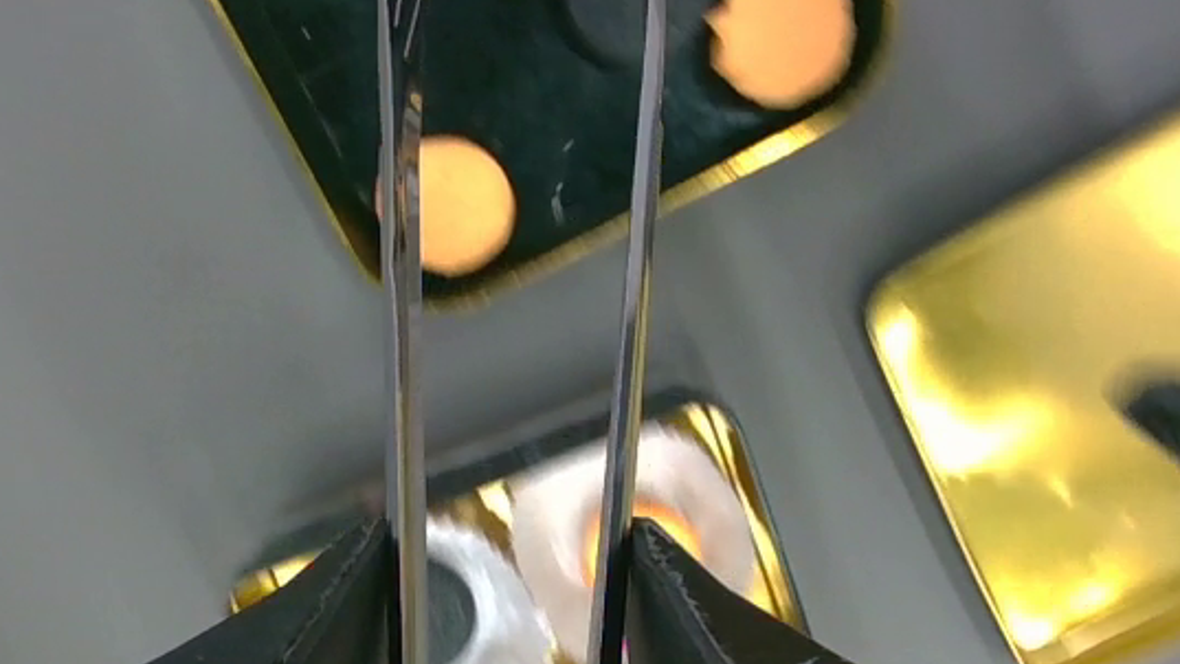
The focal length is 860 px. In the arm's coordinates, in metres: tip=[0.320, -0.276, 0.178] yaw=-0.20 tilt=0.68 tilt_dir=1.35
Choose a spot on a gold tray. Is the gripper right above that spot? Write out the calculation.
Gold tray: pixel (1009, 335)
Where the gripper would land: (503, 399)
Offset right in the picture ≈ 0.178 m
Offset up in the picture ≈ 0.023 m
Picture right, in the arm's axes = (cos(yaw), sin(yaw)) = (cos(-0.20), sin(-0.20)) = (0.980, -0.199)
Picture up, in the arm's axes = (-sin(yaw), cos(yaw)) = (0.199, 0.980)
Move = offset right × picture right + offset up × picture up = 0.178 × (0.980, -0.199) + 0.023 × (0.199, 0.980) = (0.179, -0.013) m
Goal = tip + move = (0.320, -0.276) + (0.179, -0.013) = (0.499, -0.289) m
Distance to move = √(0.179² + (-0.013)²) = 0.179 m
Lined up (within 0.02 m)? 0.179 ≥ 0.02, so no
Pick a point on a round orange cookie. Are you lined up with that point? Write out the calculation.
Round orange cookie: pixel (785, 27)
Where the gripper would land: (503, 399)
Offset right in the picture ≈ 0.086 m
Offset up in the picture ≈ 0.118 m
Picture right, in the arm's axes = (cos(yaw), sin(yaw)) = (cos(-0.20), sin(-0.20)) = (0.980, -0.199)
Picture up, in the arm's axes = (-sin(yaw), cos(yaw)) = (0.199, 0.980)
Move = offset right × picture right + offset up × picture up = 0.086 × (0.980, -0.199) + 0.118 × (0.199, 0.980) = (0.108, 0.099) m
Goal = tip + move = (0.320, -0.276) + (0.108, 0.099) = (0.428, -0.177) m
Distance to move = √(0.108² + 0.099²) = 0.147 m
Lined up (within 0.02 m)? 0.147 ≥ 0.02, so no
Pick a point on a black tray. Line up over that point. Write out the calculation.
Black tray: pixel (521, 86)
Where the gripper would land: (503, 399)
Offset right in the picture ≈ 0.006 m
Offset up in the picture ≈ 0.104 m
Picture right, in the arm's axes = (cos(yaw), sin(yaw)) = (cos(-0.20), sin(-0.20)) = (0.980, -0.199)
Picture up, in the arm's axes = (-sin(yaw), cos(yaw)) = (0.199, 0.980)
Move = offset right × picture right + offset up × picture up = 0.006 × (0.980, -0.199) + 0.104 × (0.199, 0.980) = (0.027, 0.101) m
Goal = tip + move = (0.320, -0.276) + (0.027, 0.101) = (0.347, -0.175) m
Distance to move = √(0.027² + 0.101²) = 0.105 m
Lined up to begin with (within 0.02 m)? 0.105 ≥ 0.02, so no
